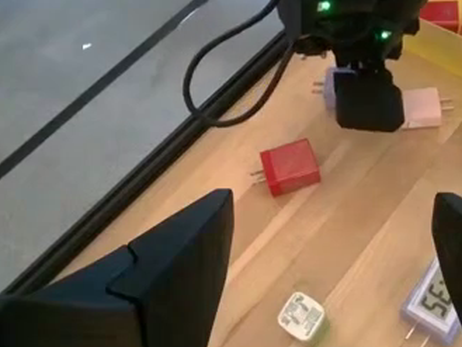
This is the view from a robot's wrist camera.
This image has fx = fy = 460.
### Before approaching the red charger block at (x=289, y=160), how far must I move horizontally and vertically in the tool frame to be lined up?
In the gripper frame, pointing the fingers straight at the red charger block at (x=289, y=160) calls for a shift of 1.1cm left and 13.7cm down.

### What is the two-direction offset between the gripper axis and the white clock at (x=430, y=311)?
To center the white clock at (x=430, y=311) on the tool axis, the gripper moves 10.0cm right and 19.8cm down.

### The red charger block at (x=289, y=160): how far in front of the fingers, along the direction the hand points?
34.1cm or so.

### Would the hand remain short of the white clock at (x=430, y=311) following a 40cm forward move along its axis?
No.

